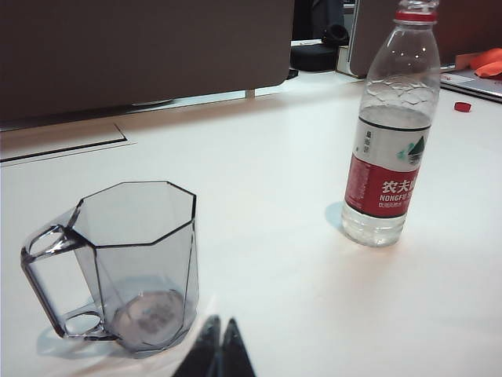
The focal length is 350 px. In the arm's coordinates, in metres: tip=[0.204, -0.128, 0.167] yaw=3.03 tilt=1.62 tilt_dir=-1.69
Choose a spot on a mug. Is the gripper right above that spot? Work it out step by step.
Mug: at (129, 262)
Where the gripper would land: below the image
Gap right in the image: about -0.068 m
Gap up in the image: about 0.101 m
Image right, in the arm's axes = (cos(yaw), sin(yaw)) = (cos(3.03), sin(3.03)) = (-0.994, 0.111)
Image up, in the arm's axes = (-sin(yaw), cos(yaw)) = (-0.111, -0.994)
Move = gap right * image right + gap up * image up = -0.068 * (-0.994, 0.111) + 0.101 * (-0.111, -0.994) = (0.056, -0.108) m
New position = tip + move = (0.204, -0.128) + (0.056, -0.108) = (0.260, -0.236) m
Distance to move = sqrt(0.056^2 + (-0.108)^2) = 0.122 m
Lined up (within 0.02 m)? 0.122 >= 0.02, so no
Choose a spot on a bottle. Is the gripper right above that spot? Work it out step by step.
Bottle: at (392, 133)
Where the gripper would land: below the image
Gap right in the image: about 0.125 m
Gap up in the image: about 0.232 m
Image right, in the arm's axes = (cos(yaw), sin(yaw)) = (cos(3.03), sin(3.03)) = (-0.994, 0.111)
Image up, in the arm's axes = (-sin(yaw), cos(yaw)) = (-0.111, -0.994)
Move = gap right * image right + gap up * image up = 0.125 * (-0.994, 0.111) + 0.232 * (-0.111, -0.994) = (-0.150, -0.217) m
New position = tip + move = (0.204, -0.128) + (-0.150, -0.217) = (0.054, -0.345) m
Distance to move = sqrt((-0.150)^2 + (-0.217)^2) = 0.264 m
Lined up (within 0.02 m)? 0.264 >= 0.02, so no
